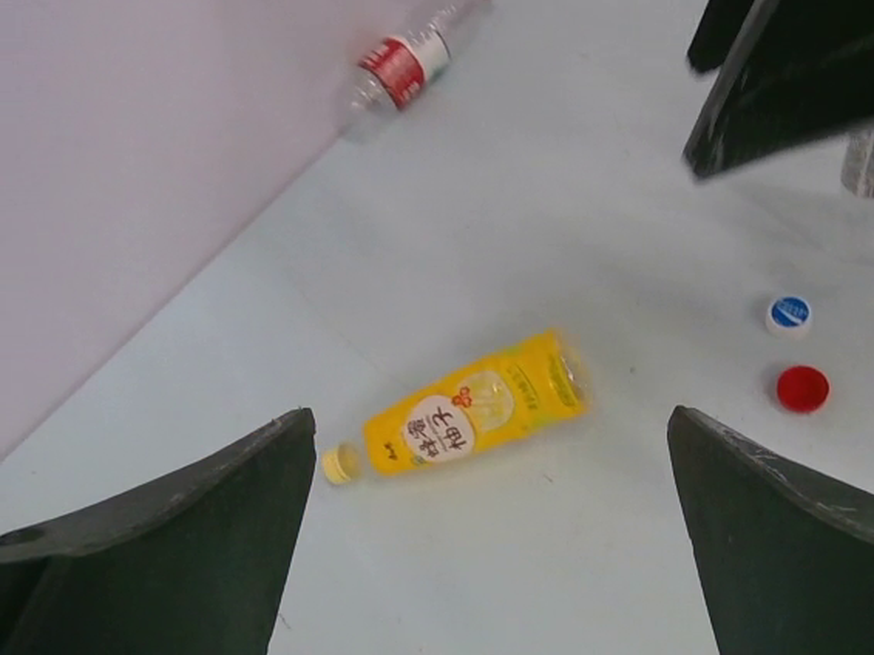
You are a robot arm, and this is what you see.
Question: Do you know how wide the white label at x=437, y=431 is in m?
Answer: 0.049 m

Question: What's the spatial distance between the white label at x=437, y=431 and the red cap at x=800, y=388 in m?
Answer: 0.254 m

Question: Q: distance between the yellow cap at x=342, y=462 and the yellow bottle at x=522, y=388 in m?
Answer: 0.165 m

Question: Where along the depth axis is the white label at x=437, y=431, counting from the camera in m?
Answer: 0.438 m

